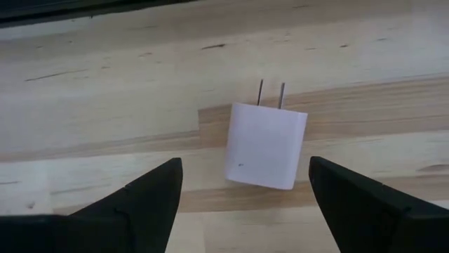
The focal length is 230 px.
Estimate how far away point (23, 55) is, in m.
0.160
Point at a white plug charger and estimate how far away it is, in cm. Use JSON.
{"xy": [265, 146], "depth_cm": 12.6}
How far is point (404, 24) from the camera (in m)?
0.142
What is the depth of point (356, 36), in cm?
14.5
